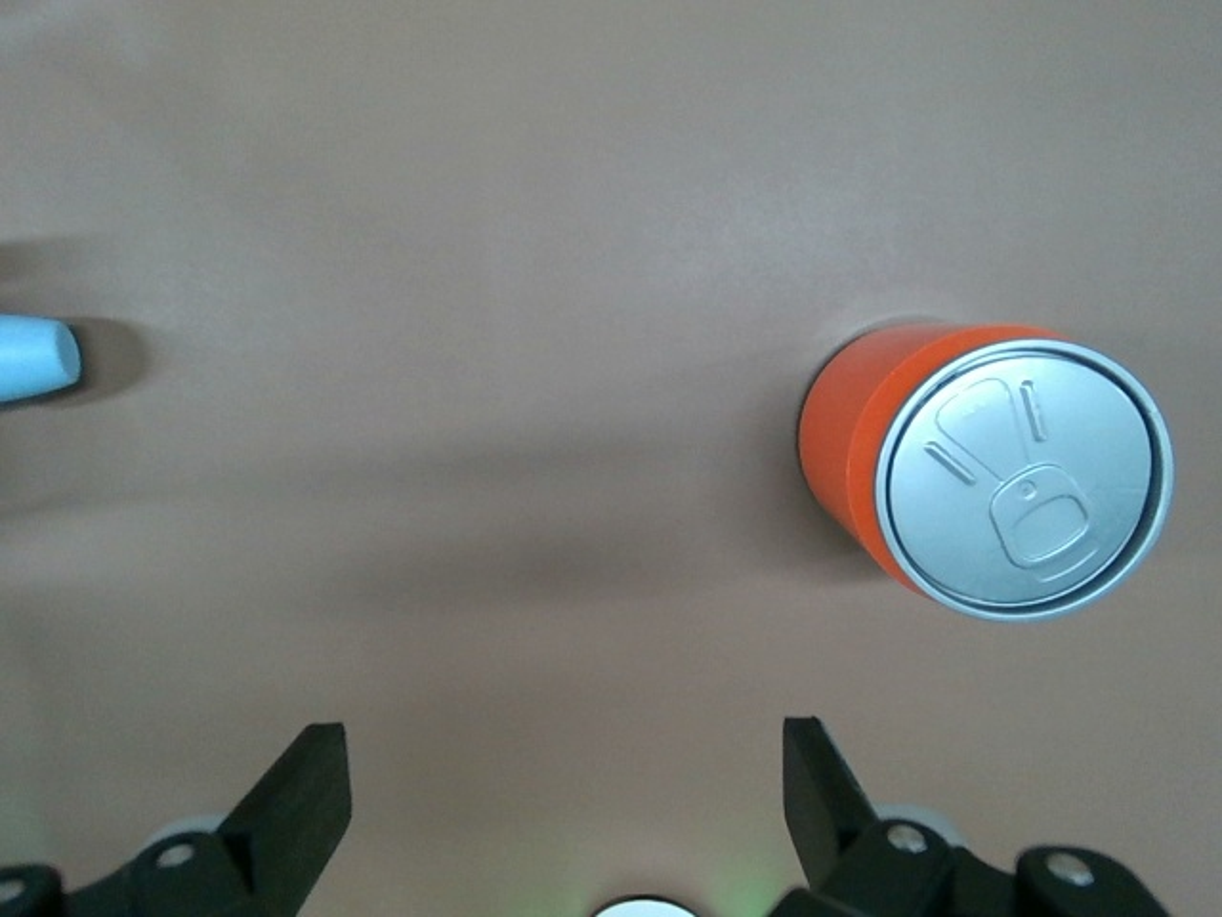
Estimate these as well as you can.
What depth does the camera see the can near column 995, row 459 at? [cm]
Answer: 42.6 cm or so.
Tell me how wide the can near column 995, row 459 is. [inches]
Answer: It measures about 6.5 in.
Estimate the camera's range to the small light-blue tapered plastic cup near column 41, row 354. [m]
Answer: About 0.552 m.
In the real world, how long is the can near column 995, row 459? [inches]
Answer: Probably 9.7 in.
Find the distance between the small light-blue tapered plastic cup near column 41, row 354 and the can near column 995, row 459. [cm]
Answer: It's about 67.1 cm.
